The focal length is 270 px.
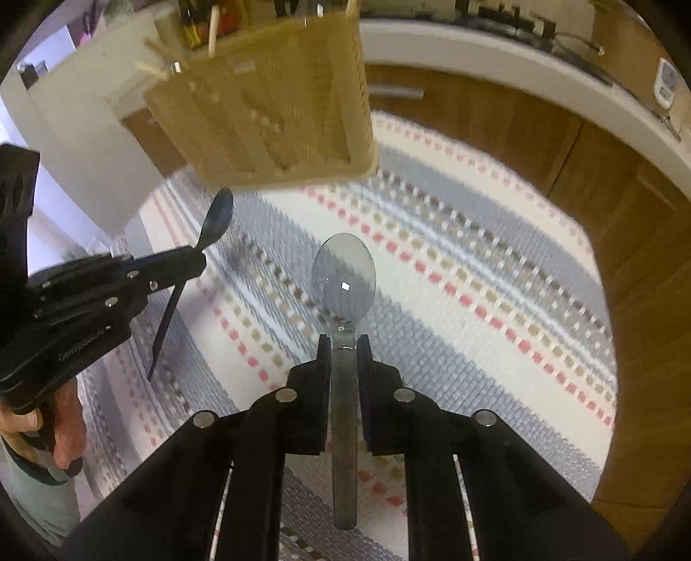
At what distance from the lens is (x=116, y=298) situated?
0.281 feet

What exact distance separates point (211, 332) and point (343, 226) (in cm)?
13.0

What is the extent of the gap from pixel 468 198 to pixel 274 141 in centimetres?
16.4

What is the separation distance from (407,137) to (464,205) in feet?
0.343

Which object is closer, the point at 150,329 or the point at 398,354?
the point at 398,354

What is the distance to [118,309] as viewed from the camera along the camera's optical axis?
3.22 inches

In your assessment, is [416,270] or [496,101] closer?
[416,270]

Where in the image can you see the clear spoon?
[343, 276]

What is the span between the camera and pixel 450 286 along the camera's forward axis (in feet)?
0.546

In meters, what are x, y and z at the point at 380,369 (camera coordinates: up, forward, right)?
(-0.031, 0.090, 0.013)

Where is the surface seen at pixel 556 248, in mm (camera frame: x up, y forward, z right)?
(26, 161, 169)

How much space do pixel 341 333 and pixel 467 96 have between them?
1.099ft

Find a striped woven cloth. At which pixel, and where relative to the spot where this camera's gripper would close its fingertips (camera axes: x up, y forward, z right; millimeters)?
[454, 276], offset (39, 40, 73)

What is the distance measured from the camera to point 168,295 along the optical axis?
0.671 feet

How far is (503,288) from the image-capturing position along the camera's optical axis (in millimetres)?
158

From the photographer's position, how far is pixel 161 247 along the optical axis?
0.236 m

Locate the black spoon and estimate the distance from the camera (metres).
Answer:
[216, 220], 0.142 metres

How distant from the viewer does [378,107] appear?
318 millimetres

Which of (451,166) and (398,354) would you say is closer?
(398,354)

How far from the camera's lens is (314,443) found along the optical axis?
0.204 ft
